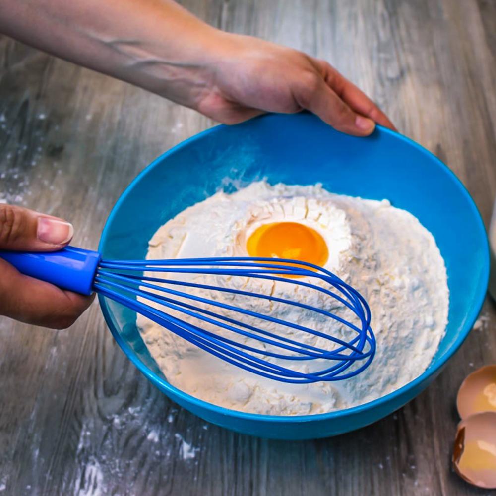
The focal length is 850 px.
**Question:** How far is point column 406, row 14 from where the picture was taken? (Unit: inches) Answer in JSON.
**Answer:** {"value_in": 27.7}

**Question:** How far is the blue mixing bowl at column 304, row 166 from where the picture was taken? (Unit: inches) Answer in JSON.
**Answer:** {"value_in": 22.3}

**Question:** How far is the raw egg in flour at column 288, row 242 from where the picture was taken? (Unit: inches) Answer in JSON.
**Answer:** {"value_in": 19.5}

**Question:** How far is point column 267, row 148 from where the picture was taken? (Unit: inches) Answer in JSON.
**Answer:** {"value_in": 22.0}

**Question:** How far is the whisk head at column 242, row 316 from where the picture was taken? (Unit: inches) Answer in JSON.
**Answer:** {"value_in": 19.0}

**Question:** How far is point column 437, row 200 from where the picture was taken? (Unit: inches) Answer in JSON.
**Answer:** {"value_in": 20.7}

